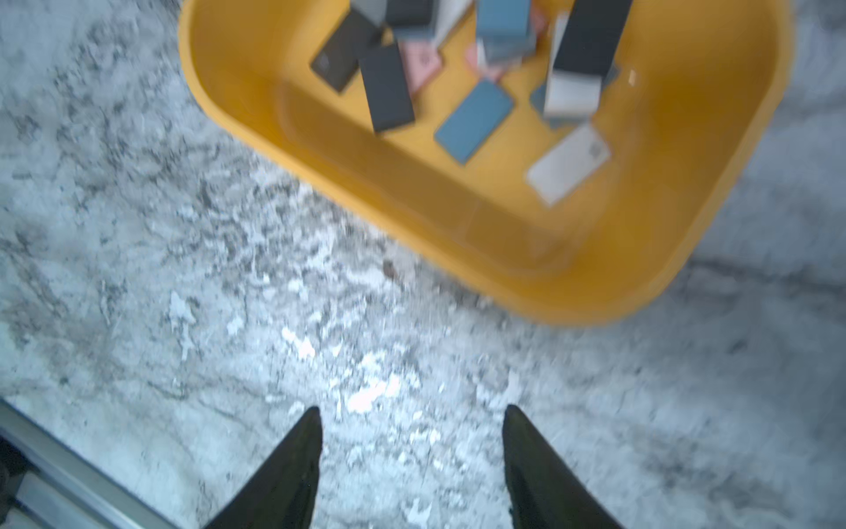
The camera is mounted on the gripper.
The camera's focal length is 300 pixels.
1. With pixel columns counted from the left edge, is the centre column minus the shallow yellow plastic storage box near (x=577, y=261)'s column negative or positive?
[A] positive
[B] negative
[B] negative
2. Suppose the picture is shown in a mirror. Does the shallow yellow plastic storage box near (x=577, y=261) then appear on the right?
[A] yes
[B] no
[B] no
